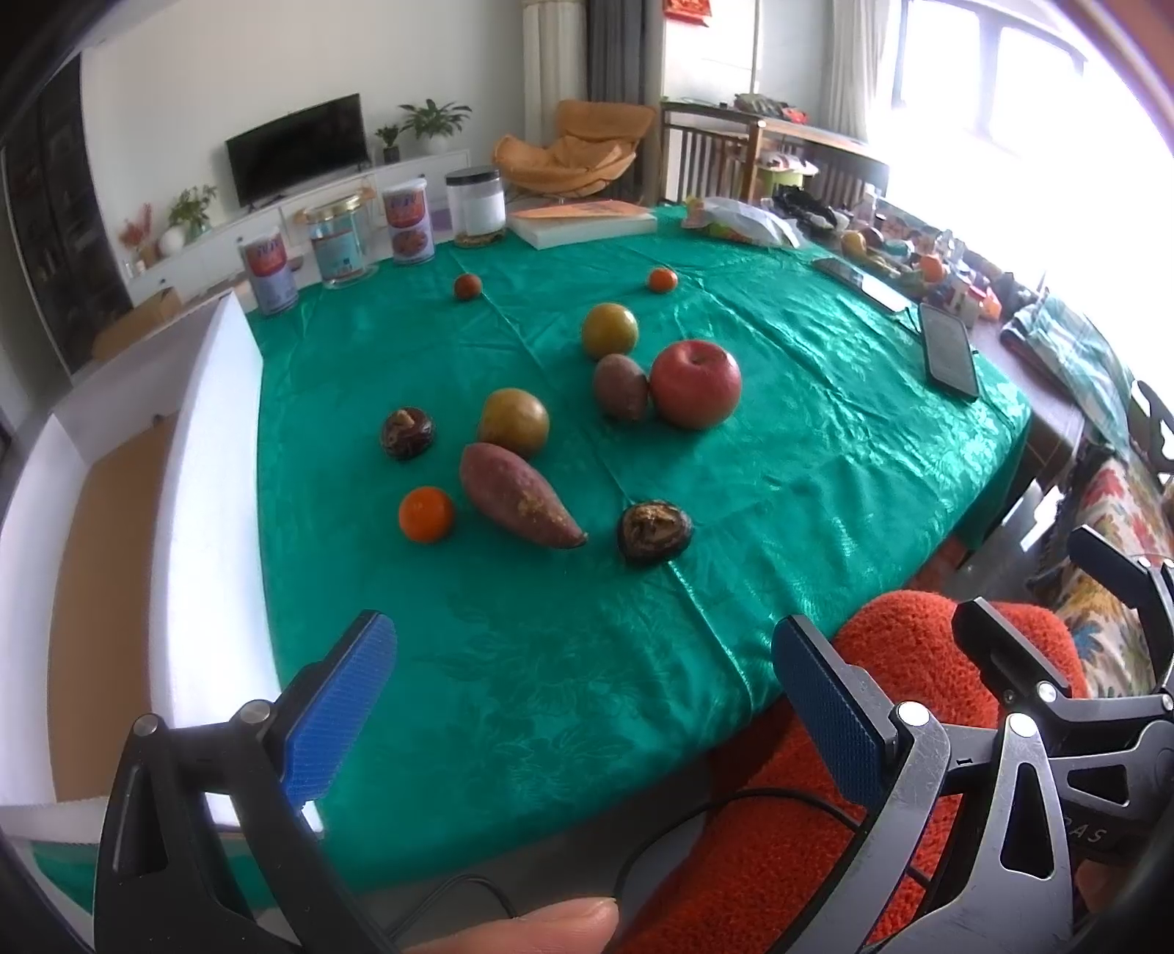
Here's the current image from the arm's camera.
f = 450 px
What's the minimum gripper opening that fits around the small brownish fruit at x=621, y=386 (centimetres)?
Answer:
4.2
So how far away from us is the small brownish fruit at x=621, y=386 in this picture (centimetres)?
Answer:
31.5
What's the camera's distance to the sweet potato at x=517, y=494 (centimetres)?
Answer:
25.1
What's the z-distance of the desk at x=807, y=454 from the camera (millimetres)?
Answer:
318
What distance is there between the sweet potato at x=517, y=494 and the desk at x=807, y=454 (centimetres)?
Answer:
22.2
